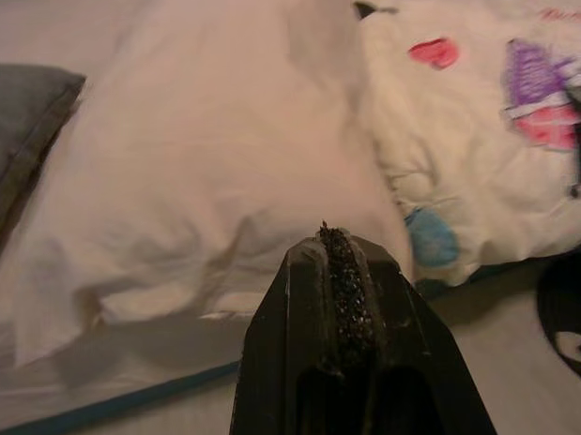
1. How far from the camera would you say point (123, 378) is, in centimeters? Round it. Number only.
56
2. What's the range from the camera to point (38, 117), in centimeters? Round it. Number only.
50
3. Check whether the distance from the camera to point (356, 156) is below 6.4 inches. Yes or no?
no
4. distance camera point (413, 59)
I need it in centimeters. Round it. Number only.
55
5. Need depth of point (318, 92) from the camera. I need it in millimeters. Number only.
390
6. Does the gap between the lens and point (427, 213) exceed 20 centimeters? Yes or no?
yes
